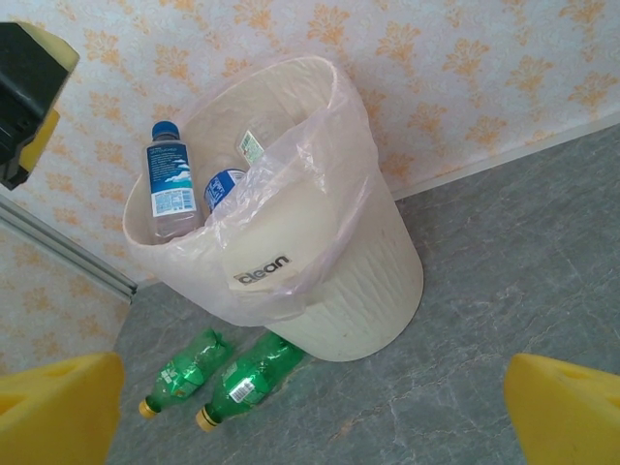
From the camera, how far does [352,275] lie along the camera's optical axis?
1.226 feet

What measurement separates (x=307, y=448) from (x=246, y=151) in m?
0.354

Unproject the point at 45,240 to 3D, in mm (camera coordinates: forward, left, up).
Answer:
(786, 564, -24)

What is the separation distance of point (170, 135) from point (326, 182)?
0.824 ft

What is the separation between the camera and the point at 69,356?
30.70 inches

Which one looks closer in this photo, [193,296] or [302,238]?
[302,238]

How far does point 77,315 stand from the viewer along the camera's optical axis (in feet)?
2.696

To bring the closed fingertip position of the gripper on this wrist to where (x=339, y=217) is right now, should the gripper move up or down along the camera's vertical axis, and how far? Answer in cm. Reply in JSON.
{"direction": "up", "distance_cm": 4.4}

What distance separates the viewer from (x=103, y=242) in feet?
2.724

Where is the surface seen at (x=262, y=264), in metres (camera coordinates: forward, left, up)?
(0.322, 0.044, -0.030)

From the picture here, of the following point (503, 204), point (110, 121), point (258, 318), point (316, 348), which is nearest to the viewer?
point (258, 318)

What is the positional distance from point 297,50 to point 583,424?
1.721ft

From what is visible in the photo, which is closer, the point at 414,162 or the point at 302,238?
the point at 302,238

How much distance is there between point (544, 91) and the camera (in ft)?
1.733

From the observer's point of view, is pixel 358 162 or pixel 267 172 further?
pixel 358 162

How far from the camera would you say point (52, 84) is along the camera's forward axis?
0.232 metres

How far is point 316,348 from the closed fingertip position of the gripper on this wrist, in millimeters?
392

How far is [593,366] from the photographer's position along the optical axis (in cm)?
36.0

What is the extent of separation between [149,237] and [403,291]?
290mm

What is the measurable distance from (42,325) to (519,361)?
90.7cm

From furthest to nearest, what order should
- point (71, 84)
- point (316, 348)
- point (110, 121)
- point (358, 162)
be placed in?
point (110, 121)
point (71, 84)
point (316, 348)
point (358, 162)

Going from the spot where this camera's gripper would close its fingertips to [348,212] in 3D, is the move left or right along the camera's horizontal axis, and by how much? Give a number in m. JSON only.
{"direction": "right", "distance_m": 0.027}

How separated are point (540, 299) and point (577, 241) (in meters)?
0.087

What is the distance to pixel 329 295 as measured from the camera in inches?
14.78

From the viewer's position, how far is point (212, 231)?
0.891ft

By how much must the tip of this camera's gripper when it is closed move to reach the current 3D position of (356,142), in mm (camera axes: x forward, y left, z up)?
(193, -31, 101)

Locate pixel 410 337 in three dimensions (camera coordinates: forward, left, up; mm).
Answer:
(473, -121, -135)
